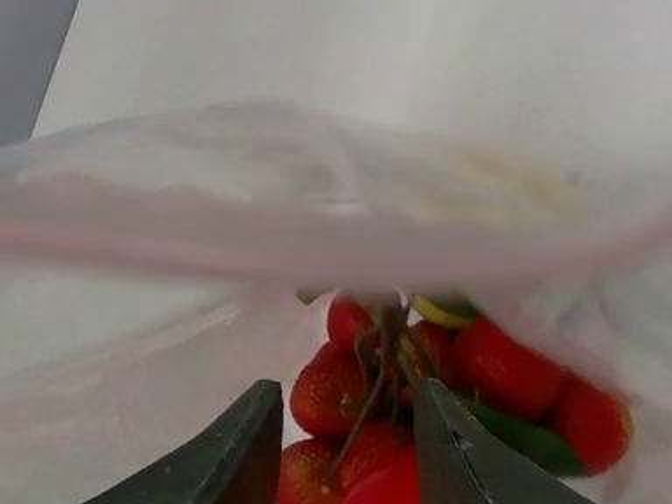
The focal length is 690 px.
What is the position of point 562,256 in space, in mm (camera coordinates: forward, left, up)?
(353, -118, -2)

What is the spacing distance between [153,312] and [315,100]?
7.38 inches

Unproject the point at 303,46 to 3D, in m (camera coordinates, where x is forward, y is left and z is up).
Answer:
(0.477, 0.021, 0.139)

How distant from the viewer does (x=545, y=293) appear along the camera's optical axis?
1.149 feet

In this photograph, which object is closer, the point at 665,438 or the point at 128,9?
the point at 665,438

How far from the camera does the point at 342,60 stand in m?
0.459

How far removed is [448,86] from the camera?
415 millimetres

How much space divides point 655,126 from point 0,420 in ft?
1.695

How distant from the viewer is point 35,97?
67.8cm

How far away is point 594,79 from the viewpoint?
37.2cm

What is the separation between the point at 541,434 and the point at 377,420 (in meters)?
0.063

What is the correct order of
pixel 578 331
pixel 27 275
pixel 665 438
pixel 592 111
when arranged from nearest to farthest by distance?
1. pixel 665 438
2. pixel 578 331
3. pixel 592 111
4. pixel 27 275

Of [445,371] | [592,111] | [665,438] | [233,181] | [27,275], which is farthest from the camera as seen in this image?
[27,275]

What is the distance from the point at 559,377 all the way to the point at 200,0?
41.1 centimetres

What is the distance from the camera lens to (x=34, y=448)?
20.65 inches

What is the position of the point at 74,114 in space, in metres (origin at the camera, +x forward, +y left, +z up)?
(0.583, 0.216, 0.113)

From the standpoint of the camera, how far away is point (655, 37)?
0.361 meters

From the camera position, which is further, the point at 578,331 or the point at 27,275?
the point at 27,275

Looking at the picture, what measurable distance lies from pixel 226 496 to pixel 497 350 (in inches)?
7.63

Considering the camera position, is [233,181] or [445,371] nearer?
[445,371]

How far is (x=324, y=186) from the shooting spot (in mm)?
438

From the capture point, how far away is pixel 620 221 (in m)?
0.348

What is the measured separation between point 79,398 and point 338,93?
0.960ft
